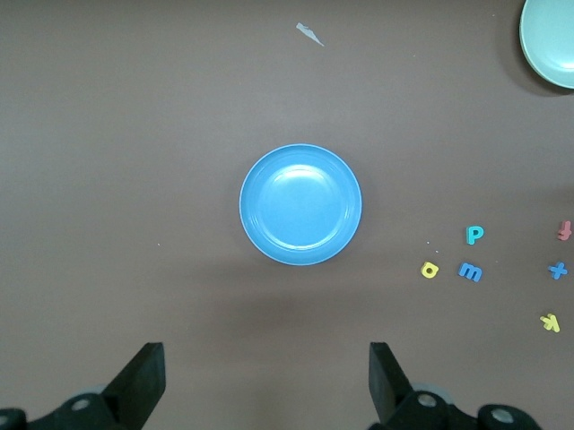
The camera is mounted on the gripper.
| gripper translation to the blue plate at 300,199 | 27 millimetres to the right, 58 millimetres up, 420 millimetres forward. |
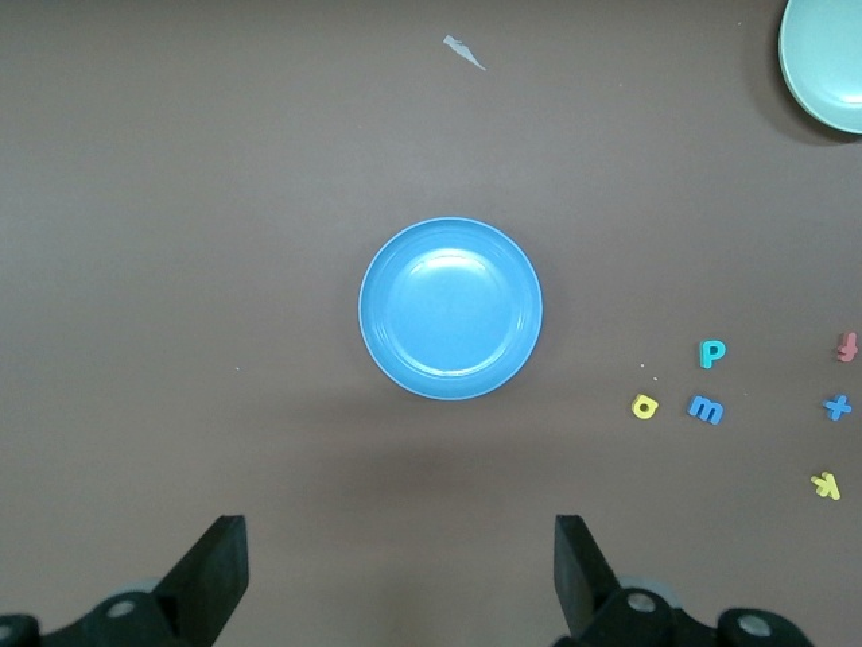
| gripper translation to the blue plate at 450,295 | 26 millimetres to the right, 63 millimetres up, 421 millimetres forward. |
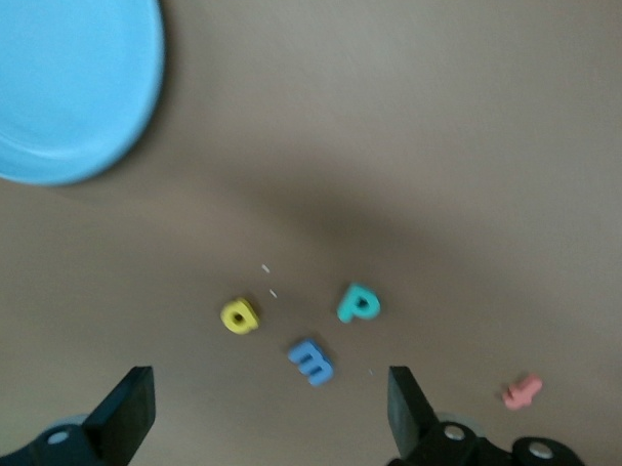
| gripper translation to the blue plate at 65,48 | 149 millimetres to the left, 173 millimetres up, 121 millimetres forward. |
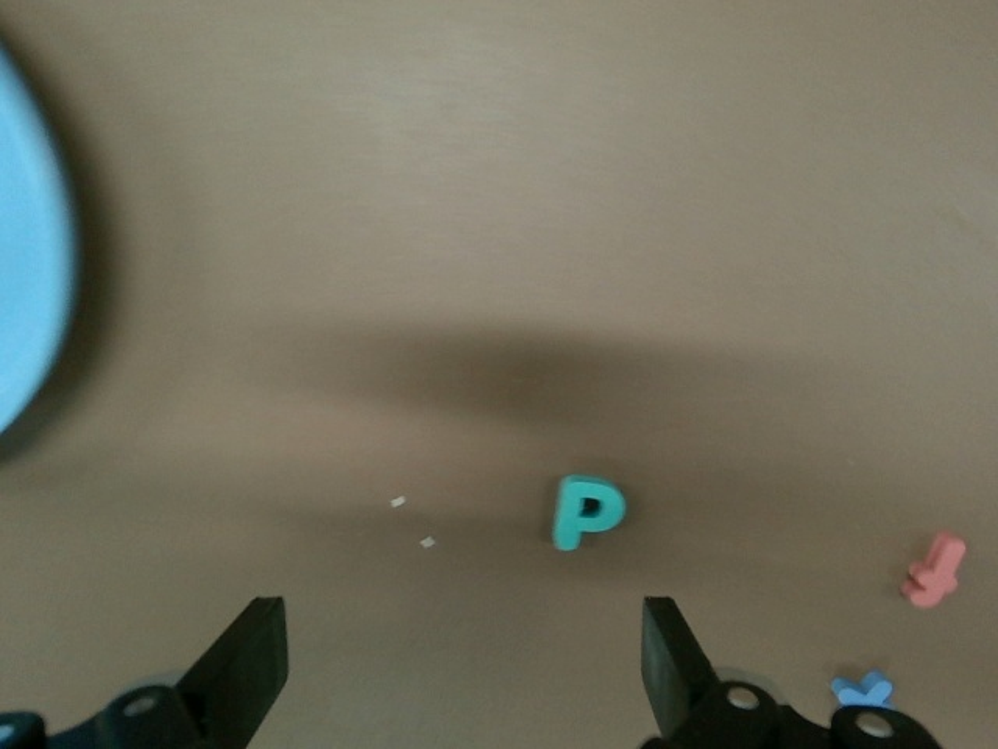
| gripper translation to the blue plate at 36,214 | 150 millimetres to the left, 115 millimetres up, 51 millimetres forward. |
